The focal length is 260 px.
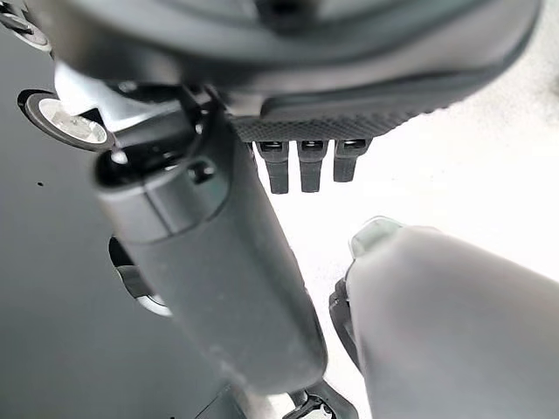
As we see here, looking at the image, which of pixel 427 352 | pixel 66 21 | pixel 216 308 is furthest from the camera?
pixel 427 352

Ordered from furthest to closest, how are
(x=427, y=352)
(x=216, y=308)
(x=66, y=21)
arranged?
(x=427, y=352) → (x=216, y=308) → (x=66, y=21)

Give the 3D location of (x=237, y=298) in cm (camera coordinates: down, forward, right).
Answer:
(2.0, 6.3, -1.0)

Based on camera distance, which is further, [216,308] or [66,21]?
[216,308]

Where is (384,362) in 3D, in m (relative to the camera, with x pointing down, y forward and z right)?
(0.054, 0.096, 0.040)

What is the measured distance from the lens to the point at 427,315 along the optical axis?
12.0 centimetres

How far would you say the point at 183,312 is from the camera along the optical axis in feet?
0.205

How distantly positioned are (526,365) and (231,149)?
11.2cm

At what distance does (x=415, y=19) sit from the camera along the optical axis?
0.044 meters

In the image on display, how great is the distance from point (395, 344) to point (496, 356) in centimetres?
3.3

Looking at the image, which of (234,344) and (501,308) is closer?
(234,344)

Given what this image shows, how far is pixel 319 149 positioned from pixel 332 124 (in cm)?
5.1

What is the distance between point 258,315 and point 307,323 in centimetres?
1.8

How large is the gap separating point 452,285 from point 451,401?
0.079 metres

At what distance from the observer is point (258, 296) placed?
0.065m

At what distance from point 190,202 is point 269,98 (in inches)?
1.12

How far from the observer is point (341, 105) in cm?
6.1

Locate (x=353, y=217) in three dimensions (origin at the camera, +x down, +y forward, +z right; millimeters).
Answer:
(0, 459, 135)

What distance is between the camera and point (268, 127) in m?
0.079

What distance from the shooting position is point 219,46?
4.5 centimetres

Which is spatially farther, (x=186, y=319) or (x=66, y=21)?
(x=186, y=319)

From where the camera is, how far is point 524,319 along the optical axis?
0.105m

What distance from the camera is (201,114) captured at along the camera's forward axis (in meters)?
0.057
